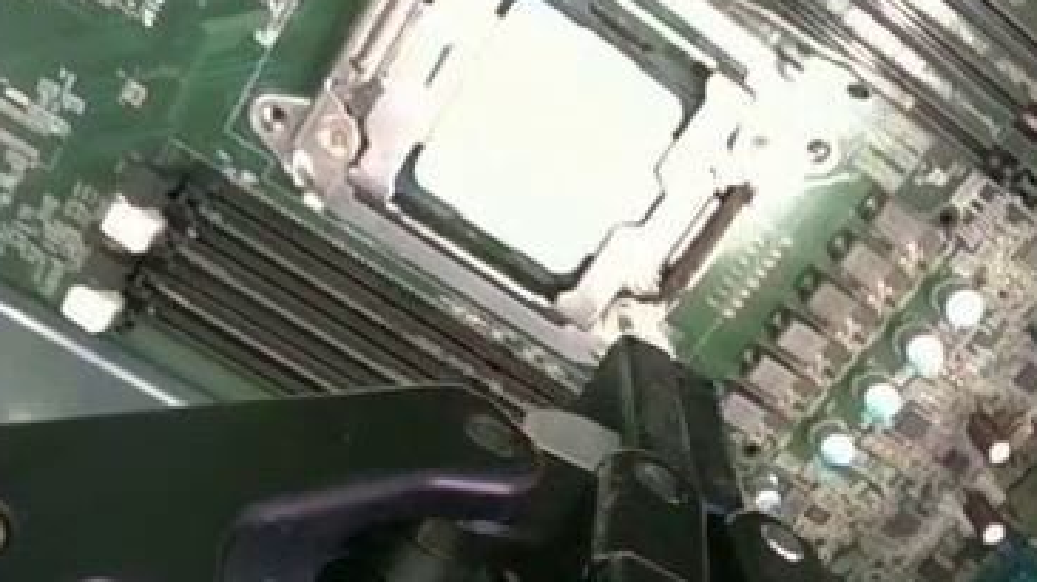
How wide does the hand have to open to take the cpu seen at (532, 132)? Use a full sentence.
In reality, the cpu seen at (532, 132) is 1.7 inches wide.
